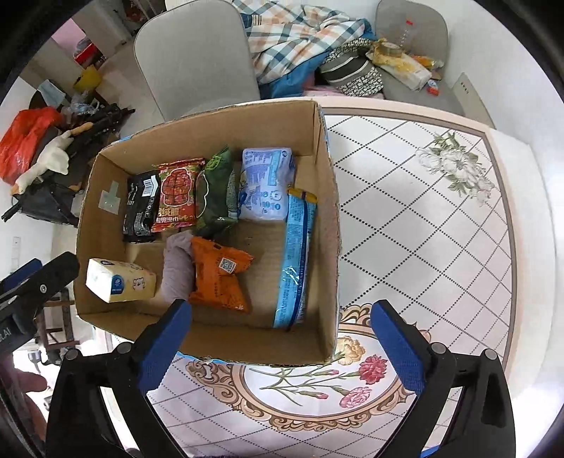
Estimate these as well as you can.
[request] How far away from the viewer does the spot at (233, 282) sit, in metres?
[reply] 0.252m from the camera.
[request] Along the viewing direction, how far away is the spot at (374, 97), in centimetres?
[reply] Its depth is about 70.4cm.
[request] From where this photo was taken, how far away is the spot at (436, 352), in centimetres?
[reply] Estimated at 6.3cm.
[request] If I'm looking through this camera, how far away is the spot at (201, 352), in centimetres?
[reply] Estimated at 16.8cm.
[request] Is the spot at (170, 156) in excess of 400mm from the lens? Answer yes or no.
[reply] No.
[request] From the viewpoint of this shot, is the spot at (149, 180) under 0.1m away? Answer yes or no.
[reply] No.
